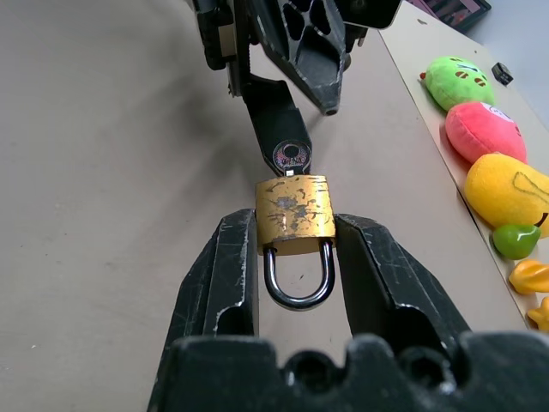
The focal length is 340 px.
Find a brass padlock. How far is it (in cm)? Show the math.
Position in the image: (294, 215)
Edges: (292, 176), (301, 309)
Apparent span = sqrt((301 - 292)**2 + (309 - 176)**2) = 133 px
Actual span ~ 4.2 cm
Distance from the camera = focal length * actual span / apparent span = 340 * 4.2 / 133 = 10.7 cm
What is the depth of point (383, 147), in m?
0.302
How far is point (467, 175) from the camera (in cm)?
30.6
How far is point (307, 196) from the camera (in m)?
0.107
